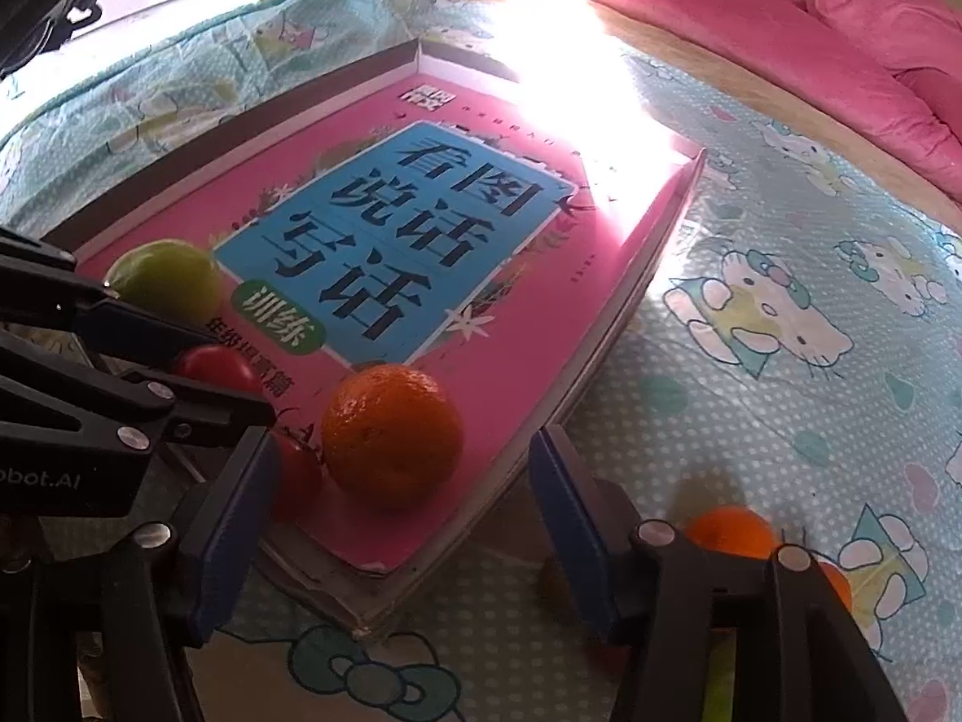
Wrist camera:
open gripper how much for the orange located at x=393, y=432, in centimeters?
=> roughly 4.0 cm
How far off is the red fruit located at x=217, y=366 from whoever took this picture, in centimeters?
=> Maybe 15.0 cm.
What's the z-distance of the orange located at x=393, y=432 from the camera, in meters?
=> Roughly 0.132 m.
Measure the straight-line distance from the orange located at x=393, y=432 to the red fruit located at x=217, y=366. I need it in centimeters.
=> About 6.1 cm apart.
